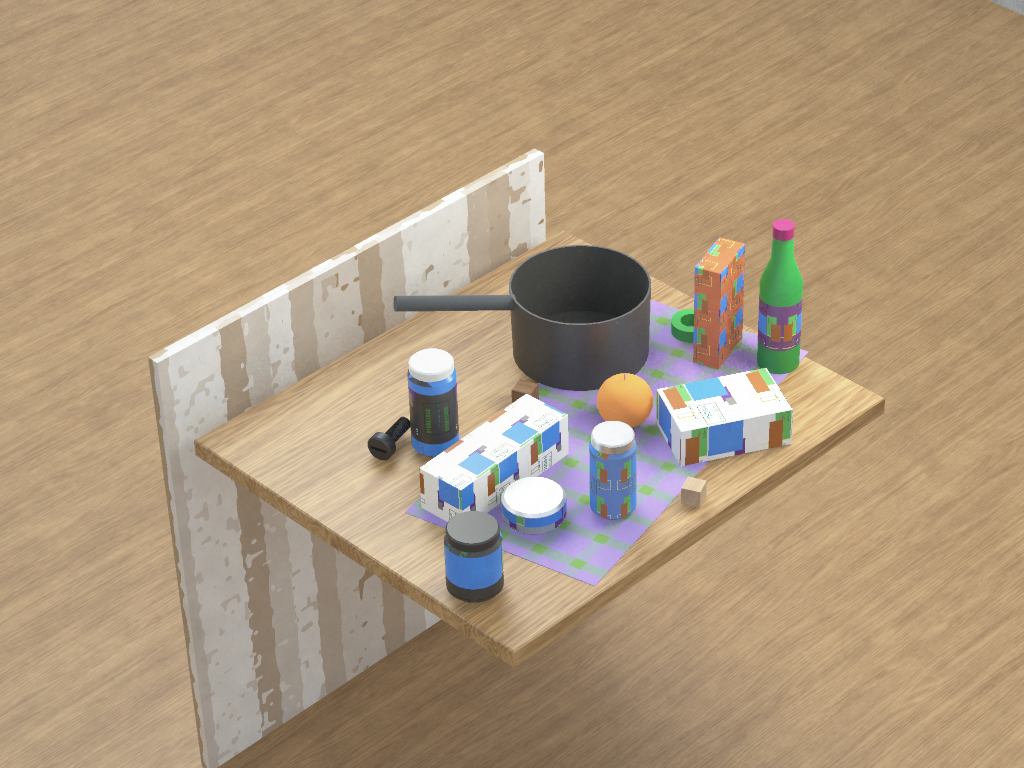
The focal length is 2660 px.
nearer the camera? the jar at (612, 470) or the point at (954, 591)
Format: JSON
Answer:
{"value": "jar at (612, 470)"}
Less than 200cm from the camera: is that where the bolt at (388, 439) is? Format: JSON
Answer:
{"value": false}
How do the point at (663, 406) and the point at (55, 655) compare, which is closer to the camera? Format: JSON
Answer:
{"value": "point at (663, 406)"}
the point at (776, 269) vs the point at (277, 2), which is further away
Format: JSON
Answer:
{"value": "point at (277, 2)"}
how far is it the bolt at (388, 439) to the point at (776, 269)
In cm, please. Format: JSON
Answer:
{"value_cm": 58}
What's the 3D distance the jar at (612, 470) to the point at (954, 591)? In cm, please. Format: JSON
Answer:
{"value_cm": 113}
